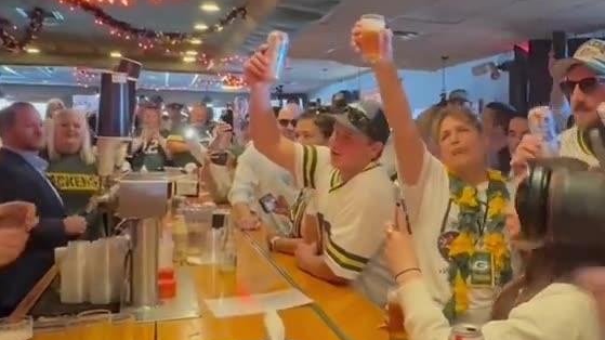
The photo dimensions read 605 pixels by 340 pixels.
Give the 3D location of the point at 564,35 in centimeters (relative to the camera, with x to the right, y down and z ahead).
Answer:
(274, -142, 668)

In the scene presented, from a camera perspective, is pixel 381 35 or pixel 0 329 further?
pixel 381 35

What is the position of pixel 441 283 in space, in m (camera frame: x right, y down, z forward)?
(0.41, 0.34, 1.96)

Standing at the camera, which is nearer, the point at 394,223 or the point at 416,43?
the point at 394,223

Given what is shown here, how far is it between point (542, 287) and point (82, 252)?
1260 mm

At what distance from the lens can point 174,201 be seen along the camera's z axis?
9.60 ft

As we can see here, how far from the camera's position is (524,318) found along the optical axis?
1.17m

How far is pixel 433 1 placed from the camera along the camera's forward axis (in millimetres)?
5682

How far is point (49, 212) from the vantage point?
3197 millimetres

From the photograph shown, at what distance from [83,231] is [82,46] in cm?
873

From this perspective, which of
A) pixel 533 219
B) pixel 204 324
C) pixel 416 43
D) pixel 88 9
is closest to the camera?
pixel 533 219

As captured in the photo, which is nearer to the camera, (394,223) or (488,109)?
(394,223)

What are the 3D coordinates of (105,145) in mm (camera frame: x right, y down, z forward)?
(-683, -90, 2662)

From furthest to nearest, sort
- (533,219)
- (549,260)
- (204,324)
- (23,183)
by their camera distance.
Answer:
1. (23,183)
2. (204,324)
3. (549,260)
4. (533,219)

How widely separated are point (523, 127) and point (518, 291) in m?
3.21

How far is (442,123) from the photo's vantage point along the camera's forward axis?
209cm

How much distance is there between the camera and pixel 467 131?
2026 millimetres

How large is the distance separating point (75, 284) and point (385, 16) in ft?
16.6

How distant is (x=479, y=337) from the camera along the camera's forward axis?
3.73ft

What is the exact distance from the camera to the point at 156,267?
1907 mm

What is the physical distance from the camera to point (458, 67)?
10791mm

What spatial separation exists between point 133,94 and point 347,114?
42.1 inches

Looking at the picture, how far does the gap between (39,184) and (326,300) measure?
169cm
